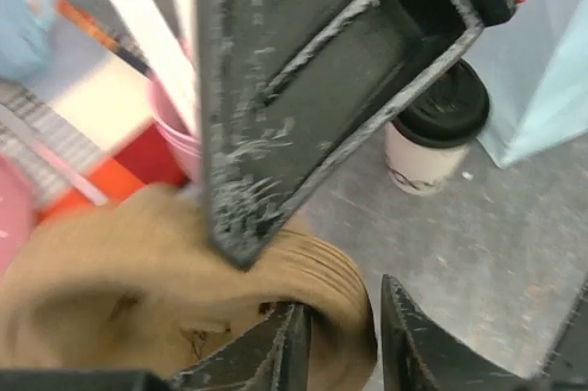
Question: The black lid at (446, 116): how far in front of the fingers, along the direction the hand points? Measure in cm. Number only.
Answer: 21.9

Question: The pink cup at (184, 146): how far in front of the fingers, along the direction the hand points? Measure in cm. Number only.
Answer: 17.1

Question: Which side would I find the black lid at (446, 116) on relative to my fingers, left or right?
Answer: right

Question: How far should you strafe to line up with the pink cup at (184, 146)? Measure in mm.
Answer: left: 115

